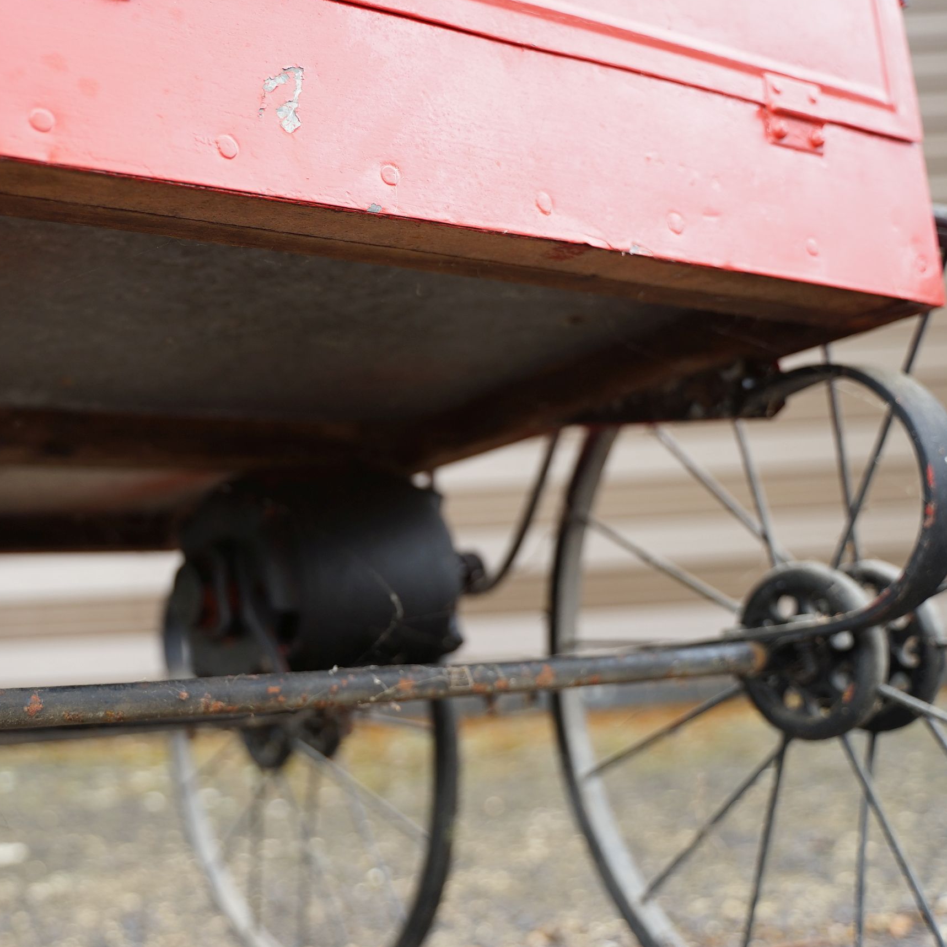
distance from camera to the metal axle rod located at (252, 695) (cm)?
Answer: 75.4cm
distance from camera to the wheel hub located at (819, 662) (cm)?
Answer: 87.2cm
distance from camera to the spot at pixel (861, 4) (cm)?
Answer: 81.8cm
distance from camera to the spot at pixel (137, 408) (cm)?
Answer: 100.0cm
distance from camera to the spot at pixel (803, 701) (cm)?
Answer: 88.8cm
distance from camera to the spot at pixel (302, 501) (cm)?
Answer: 95.7cm
